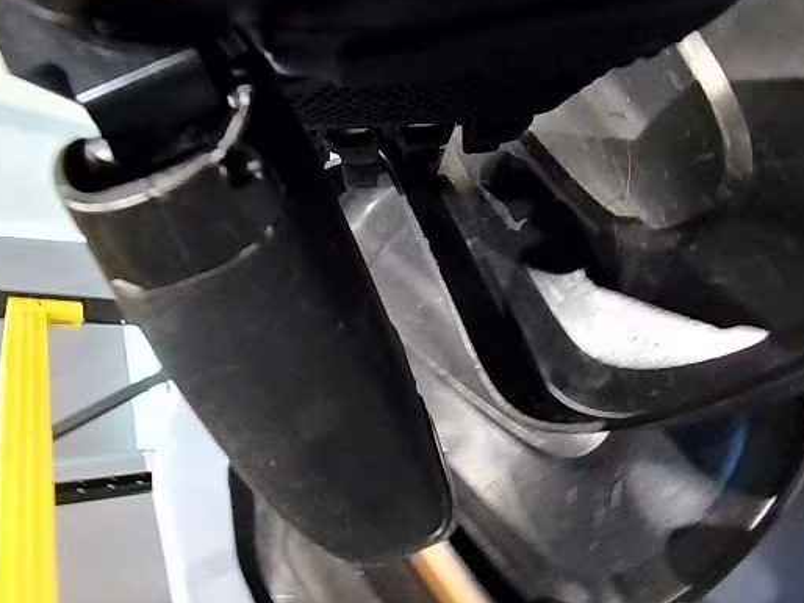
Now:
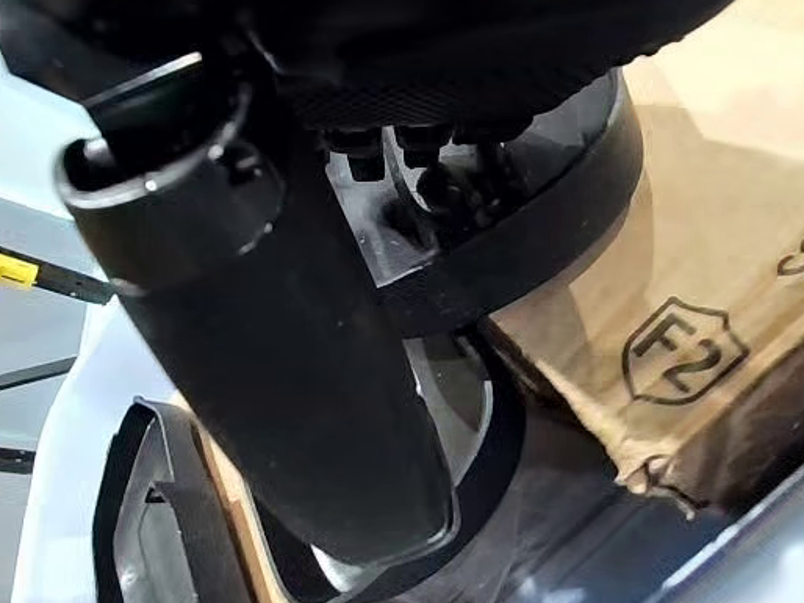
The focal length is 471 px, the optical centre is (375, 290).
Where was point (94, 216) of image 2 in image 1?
on the gripper
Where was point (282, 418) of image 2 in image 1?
on the gripper
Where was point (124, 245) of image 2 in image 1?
on the gripper
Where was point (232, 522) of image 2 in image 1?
hidden
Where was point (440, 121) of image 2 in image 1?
on the gripper
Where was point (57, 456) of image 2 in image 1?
[177, 495]
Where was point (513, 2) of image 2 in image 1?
on the gripper
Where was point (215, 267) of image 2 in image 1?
on the gripper
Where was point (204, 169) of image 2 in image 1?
on the gripper
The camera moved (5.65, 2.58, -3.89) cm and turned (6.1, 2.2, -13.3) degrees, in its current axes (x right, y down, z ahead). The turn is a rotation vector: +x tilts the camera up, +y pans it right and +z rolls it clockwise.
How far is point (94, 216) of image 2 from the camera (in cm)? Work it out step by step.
Match in image 1: it moves with the camera, so can't triangulate
Depth ≈ 5.5 cm
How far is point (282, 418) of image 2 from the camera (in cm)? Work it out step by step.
Match in image 1: it moves with the camera, so can't triangulate
Depth ≈ 7.4 cm
